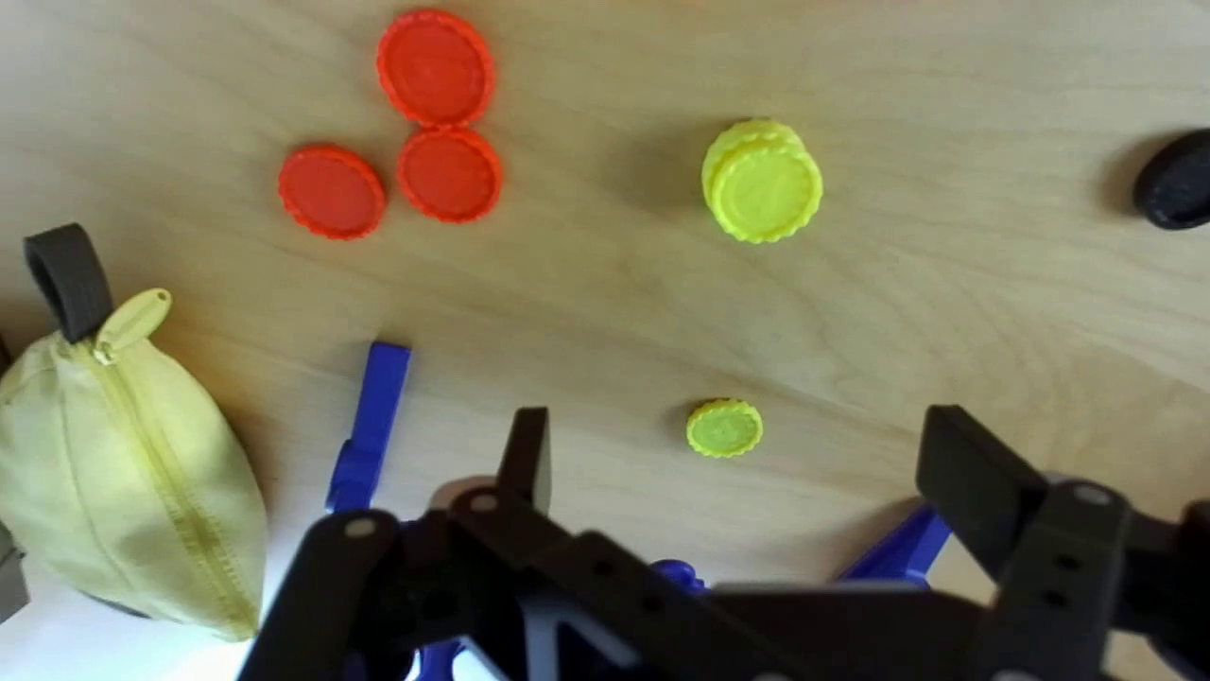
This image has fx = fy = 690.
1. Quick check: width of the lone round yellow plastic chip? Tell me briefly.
Around 3.4 cm, I'd say.
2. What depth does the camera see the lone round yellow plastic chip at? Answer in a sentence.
The lone round yellow plastic chip sits about 29.5 cm away.
